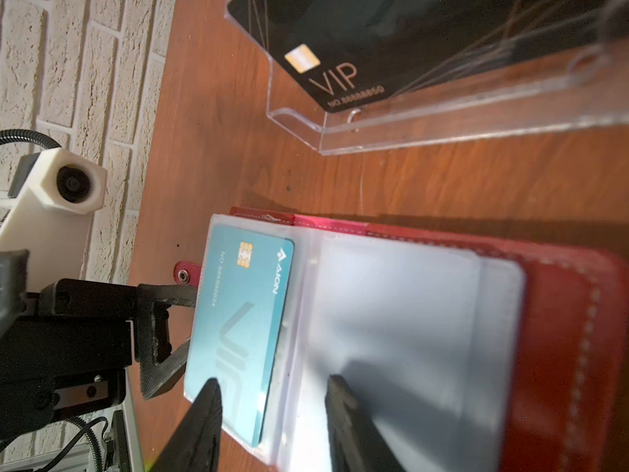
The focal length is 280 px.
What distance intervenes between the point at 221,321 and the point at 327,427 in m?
0.060

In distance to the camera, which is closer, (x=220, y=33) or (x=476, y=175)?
(x=476, y=175)

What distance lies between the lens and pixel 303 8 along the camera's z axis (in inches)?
3.01

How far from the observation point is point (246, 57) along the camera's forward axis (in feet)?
0.626

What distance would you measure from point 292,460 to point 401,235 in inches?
3.29

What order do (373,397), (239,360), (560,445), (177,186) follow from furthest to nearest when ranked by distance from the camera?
1. (177,186)
2. (239,360)
3. (373,397)
4. (560,445)

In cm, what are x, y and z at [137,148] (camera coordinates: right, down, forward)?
(-32.4, -15.0, 47.2)

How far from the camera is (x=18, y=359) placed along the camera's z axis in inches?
4.36

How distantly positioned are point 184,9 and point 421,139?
1.309 ft

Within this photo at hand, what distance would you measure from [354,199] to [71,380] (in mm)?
170

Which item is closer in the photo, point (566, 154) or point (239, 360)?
point (566, 154)

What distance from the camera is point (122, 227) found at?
0.486 metres

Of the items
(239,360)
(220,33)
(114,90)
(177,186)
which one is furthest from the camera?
(114,90)

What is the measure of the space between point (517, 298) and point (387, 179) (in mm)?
48

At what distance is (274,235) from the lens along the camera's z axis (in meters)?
0.111

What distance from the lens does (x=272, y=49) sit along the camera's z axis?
9.4 cm

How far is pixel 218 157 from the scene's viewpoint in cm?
20.8

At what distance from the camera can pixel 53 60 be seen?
1.203 ft

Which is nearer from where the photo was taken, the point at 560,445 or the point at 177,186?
the point at 560,445

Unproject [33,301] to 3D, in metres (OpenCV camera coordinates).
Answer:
(-0.149, 0.033, 0.129)

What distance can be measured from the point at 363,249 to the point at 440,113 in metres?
0.043

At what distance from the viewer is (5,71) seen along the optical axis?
1.100ft

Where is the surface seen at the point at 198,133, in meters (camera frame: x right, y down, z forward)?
(-0.110, -0.089, 0.249)
